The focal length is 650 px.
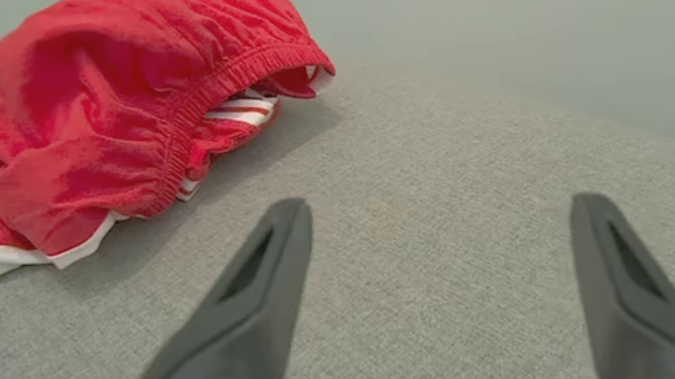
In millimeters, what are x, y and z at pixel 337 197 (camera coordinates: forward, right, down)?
(350, 1, 4)

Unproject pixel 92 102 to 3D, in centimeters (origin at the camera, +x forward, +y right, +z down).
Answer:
(32.4, -11.6, -4.2)

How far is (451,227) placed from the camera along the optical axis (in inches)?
12.30

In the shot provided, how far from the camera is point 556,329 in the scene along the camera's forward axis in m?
0.247

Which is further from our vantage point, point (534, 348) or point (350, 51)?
point (350, 51)

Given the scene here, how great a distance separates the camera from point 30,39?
0.316 meters

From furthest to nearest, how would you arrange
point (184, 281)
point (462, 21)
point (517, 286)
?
point (462, 21) → point (184, 281) → point (517, 286)

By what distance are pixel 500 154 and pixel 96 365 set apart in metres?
0.233

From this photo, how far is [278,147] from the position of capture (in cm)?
41.0

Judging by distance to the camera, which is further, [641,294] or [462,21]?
[462,21]

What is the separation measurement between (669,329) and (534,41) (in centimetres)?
73.8

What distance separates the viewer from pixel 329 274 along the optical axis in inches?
11.65

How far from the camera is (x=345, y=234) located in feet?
1.052

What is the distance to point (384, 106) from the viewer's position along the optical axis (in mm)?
451

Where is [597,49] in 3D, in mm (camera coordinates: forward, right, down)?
(701, 294, -159)

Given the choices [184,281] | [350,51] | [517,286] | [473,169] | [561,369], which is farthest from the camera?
[350,51]

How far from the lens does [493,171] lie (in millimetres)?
353

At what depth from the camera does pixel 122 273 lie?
32.3cm

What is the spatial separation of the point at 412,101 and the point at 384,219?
155 mm

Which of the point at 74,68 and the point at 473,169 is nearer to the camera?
the point at 74,68

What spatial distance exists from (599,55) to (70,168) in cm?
59.7

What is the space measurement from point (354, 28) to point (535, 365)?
0.808 meters
